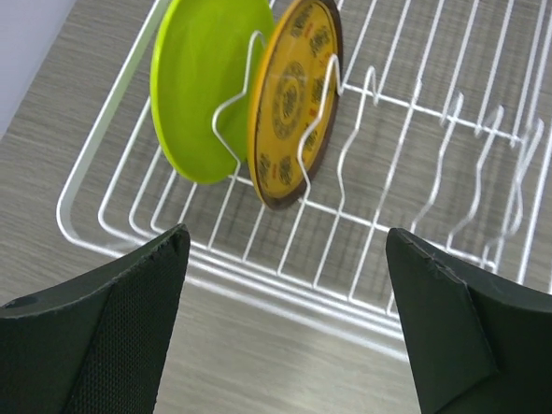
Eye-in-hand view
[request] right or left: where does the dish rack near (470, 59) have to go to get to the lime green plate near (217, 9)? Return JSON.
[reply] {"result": "left"}
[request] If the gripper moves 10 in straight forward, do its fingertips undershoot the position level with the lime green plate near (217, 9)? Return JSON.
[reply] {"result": false}
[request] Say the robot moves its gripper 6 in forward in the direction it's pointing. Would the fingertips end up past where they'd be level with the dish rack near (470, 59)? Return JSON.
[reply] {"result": false}
